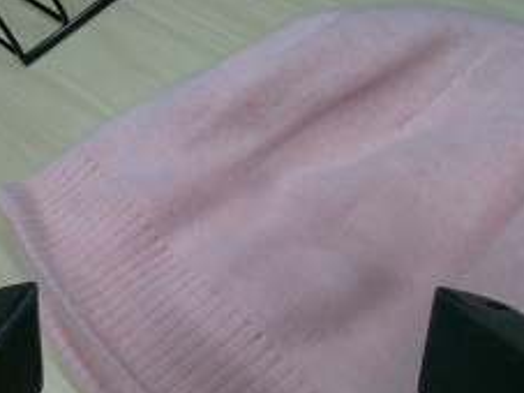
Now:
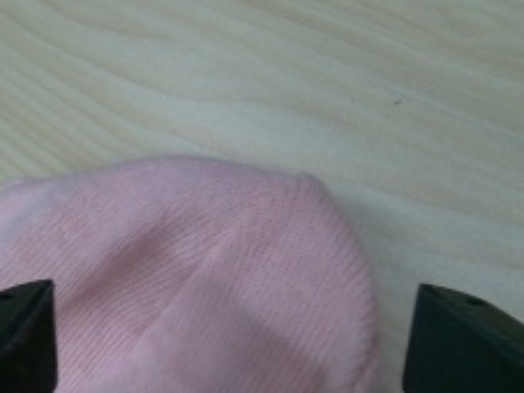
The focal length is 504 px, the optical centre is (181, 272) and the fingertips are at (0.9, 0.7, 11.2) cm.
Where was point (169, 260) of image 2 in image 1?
[438, 68]
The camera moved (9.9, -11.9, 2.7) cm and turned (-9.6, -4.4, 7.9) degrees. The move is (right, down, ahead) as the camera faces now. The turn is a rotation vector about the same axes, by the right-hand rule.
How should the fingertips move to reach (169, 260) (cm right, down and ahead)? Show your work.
Same point in image 1: (438, 68)
Lens distortion: small
Corrected for the turn = (438, 68) rotated by (9.6, 4.4, -7.9) degrees = (476, -93)
Parallax in y = -93 - 260 = -353 px
Pixels from centre = -93 - 272 = -365 px
Depth = (focal length · move down - pixels from centre · move ahead) / parallax = (504 · (-11.9) - (-365) · 2.7) / (-353) = (-5997.6 - (-985.5)) / (-353) = -5012.1 / (-353) = 14.2 cm
Right of the camera = (x - centre x) · depth / focal length = (169 - 181) · 14.2 / 504 = -0.3 cm
Down from the camera = (y - centre y) · depth / focal length = (260 - 272) · 14.2 / 504 = -0.3 cm
From the fingertips = (right, down, depth) - fingertips = (-0.3, -0.3, 14.2) - (0.9, 0.7, 11.2) = (-1.2, -1.0, 3.0) cm
Is that point where the fingertips would close? no
